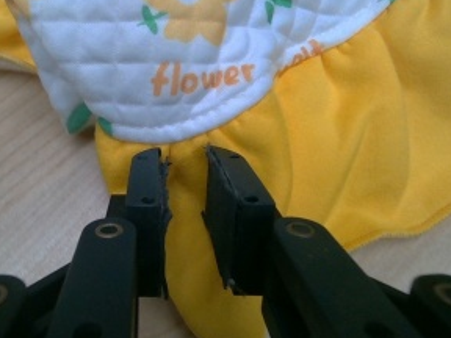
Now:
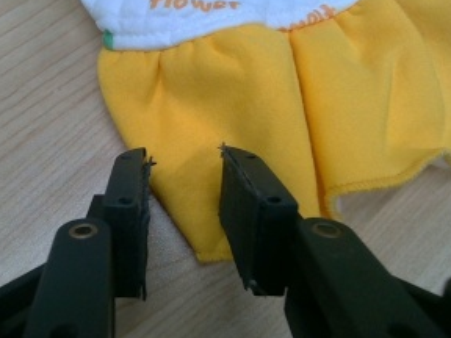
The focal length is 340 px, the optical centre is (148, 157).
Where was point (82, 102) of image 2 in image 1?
[60, 166]
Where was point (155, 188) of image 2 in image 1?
hidden
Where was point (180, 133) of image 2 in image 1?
hidden
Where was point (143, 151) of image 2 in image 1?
on the gripper
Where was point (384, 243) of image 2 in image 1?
hidden
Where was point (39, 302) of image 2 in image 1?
on the gripper
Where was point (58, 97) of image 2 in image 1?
[35, 162]
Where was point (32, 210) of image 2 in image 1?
hidden
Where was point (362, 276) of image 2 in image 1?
on the gripper
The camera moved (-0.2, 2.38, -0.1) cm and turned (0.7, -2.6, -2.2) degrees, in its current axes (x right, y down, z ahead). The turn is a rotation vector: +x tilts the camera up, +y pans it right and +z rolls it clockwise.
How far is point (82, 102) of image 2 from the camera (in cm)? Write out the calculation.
In image 1: (60, 166)
Lens distortion: small
Corrected for the turn = (60, 166) rotated by (-0.7, 2.6, 2.2) degrees = (76, 167)
Parallax in y = 167 − 102 = 65 px
Pixels from centre = 167 − 157 = 10 px
Depth = (focal length × move down − pixels from centre × move ahead) ÷ parallax = (340 × 2.38 − 10 × (-0.1)) ÷ 65 = (809.2 − (-1)) ÷ 65 = 810.2 ÷ 65 = 12.5 cm
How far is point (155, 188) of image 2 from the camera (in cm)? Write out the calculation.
In image 1: hidden, so can't triangulate
Estimated depth ≈ 9.5 cm
